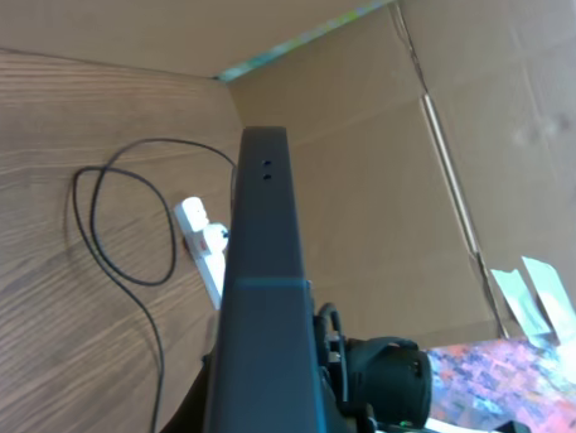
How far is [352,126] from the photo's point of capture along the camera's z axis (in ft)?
3.20

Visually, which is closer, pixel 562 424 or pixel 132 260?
pixel 132 260

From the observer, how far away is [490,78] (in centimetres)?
86.9

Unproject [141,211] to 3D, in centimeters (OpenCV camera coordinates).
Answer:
(-23.2, -0.8, 63.7)

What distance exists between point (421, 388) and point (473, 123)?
29.57 inches

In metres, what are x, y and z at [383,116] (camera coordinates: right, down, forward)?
(0.218, -0.229, 0.949)

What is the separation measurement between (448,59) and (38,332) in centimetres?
88.9

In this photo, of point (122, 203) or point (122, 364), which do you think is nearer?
point (122, 364)

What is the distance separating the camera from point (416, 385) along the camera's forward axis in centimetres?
29.1

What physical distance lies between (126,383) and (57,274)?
0.17m

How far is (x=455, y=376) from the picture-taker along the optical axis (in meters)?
1.05

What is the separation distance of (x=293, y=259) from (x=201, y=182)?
0.75 m

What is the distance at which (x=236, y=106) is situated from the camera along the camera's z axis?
105.6 centimetres

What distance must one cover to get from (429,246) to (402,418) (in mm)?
739

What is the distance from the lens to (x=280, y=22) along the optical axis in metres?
0.78

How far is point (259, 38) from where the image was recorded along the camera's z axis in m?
0.82

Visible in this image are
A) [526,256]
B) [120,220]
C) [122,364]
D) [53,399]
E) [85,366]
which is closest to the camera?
[53,399]

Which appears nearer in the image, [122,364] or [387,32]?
[122,364]

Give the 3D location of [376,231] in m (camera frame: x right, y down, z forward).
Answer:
(0.215, 0.037, 1.019)

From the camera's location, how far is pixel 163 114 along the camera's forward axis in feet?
2.50

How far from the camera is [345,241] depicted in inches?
41.40

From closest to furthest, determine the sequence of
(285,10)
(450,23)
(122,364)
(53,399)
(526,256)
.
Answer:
(53,399) < (122,364) < (285,10) < (450,23) < (526,256)

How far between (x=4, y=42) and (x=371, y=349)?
21.29 inches
